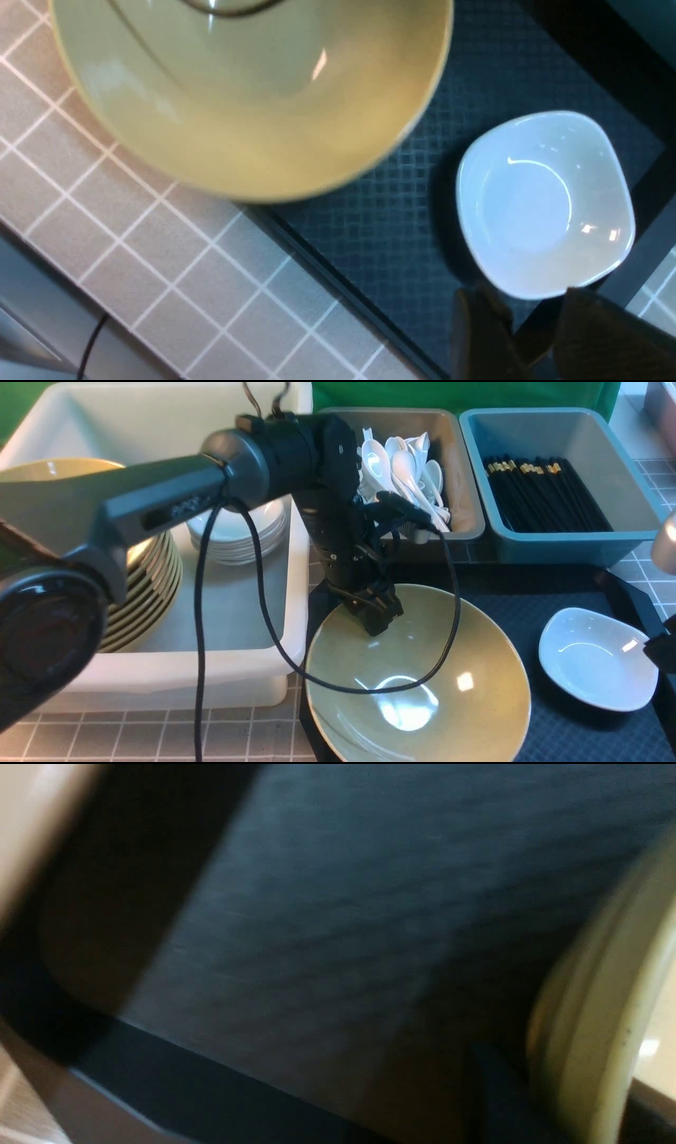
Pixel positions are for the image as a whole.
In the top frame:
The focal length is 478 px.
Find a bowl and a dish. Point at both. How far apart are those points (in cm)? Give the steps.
Bowl: at (252, 95), depth ≈ 34.0 cm
Dish: at (544, 206), depth ≈ 37.3 cm
Gap in the image plane ≈ 23.4 cm
Depth gap = 37.3 − 34.0 = 3.3 cm
Distance = √(gap in the image plane² + depth gap²) = √(23.4² + 3.3²) = 23.6 cm
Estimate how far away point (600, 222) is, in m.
0.360
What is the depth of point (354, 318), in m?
0.355
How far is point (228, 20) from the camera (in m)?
0.345
